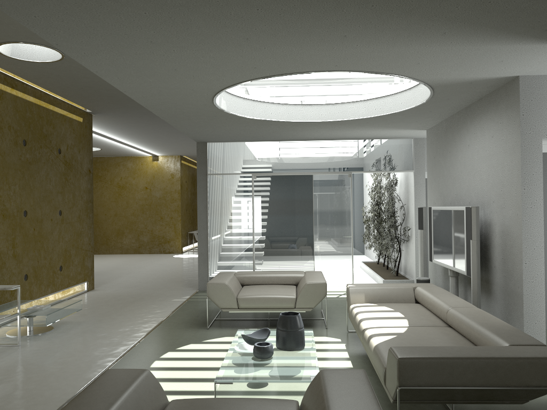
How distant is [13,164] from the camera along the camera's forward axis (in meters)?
6.40

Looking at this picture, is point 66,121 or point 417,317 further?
point 66,121

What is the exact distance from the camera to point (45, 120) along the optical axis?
7241mm

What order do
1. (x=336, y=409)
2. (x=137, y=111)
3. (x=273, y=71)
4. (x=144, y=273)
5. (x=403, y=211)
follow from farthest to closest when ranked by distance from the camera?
(x=144, y=273) > (x=403, y=211) > (x=137, y=111) > (x=273, y=71) > (x=336, y=409)

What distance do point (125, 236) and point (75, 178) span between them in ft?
26.3

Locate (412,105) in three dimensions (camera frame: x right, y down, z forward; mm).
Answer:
(1697, -1213, 5800)

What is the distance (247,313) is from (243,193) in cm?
256

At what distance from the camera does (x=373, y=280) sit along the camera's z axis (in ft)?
31.2

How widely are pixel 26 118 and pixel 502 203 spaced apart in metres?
6.27

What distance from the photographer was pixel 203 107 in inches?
223

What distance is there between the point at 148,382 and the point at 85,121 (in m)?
7.11

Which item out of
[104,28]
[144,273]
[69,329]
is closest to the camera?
[104,28]

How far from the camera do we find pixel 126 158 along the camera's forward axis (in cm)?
1593

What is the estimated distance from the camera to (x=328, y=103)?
663 cm

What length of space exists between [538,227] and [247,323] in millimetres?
3516

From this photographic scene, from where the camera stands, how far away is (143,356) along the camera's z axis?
4.77m

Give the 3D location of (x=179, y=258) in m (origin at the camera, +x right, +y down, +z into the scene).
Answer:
(-2.86, 1.62, 14.44)

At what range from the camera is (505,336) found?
3217mm

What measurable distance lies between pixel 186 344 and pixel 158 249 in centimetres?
1105

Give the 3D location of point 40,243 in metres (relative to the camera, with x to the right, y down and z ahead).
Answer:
(-3.47, 0.58, 7.07)

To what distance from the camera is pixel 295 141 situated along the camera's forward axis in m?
8.54

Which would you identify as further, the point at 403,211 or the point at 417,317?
the point at 403,211

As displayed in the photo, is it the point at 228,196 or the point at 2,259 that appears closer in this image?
the point at 2,259
